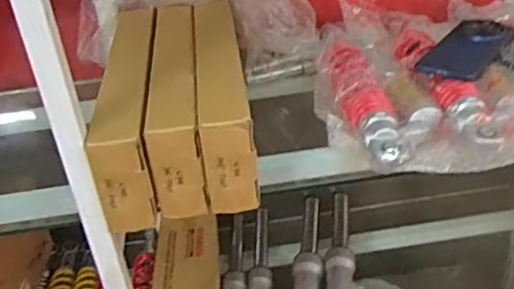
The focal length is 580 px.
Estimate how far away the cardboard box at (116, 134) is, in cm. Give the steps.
Opposite edges: (119, 13), (123, 234)
Real span ≈ 28.4 cm
Apparent span = √((123 − 119)² + (234 − 13)²) = 221 px
Distance from the camera = focal length × real span ÷ apparent span = 580 × 28.4 ÷ 221 = 74.5 cm
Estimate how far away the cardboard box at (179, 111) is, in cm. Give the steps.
Opposite edges: (162, 7), (179, 218)
Real span ≈ 27.4 cm
Apparent span = √((179 − 162)² + (218 − 7)²) = 212 px
Distance from the camera = focal length × real span ÷ apparent span = 580 × 27.4 ÷ 212 = 75.0 cm
